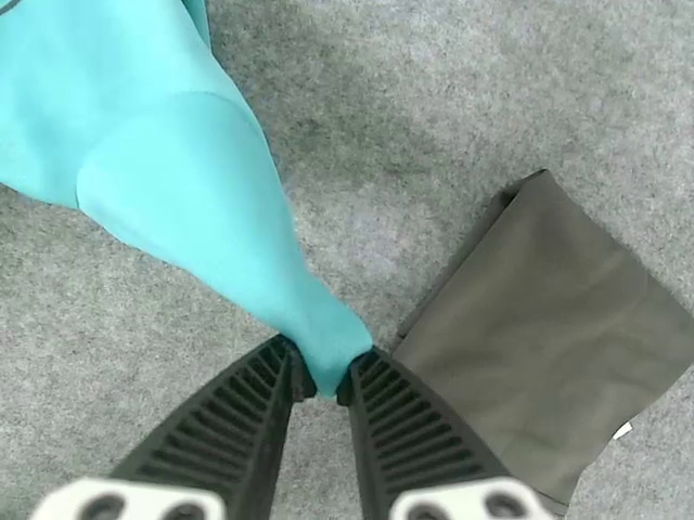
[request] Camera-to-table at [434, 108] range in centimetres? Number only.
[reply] 27.8
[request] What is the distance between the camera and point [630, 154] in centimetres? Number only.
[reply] 30.5
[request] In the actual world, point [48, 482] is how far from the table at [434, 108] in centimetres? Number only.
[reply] 29.8
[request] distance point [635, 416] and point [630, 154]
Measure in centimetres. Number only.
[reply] 17.3
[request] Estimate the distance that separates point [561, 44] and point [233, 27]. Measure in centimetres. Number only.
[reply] 18.7
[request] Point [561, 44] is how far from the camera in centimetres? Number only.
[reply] 28.8
